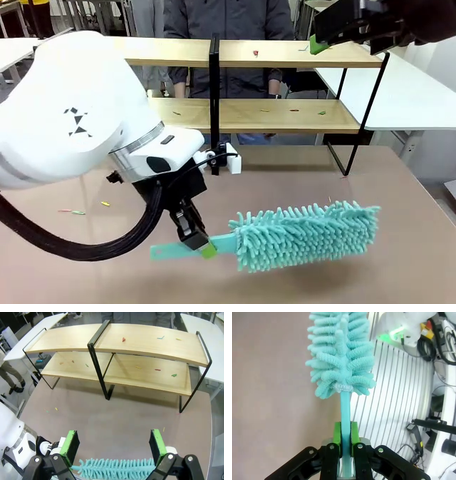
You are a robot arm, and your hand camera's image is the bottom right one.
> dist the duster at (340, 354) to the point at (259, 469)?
It comes to 35.0 cm.
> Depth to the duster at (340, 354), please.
Somewhere near 12.1 cm.
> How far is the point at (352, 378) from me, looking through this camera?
The depth is 12.7 cm.
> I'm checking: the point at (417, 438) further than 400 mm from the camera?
yep
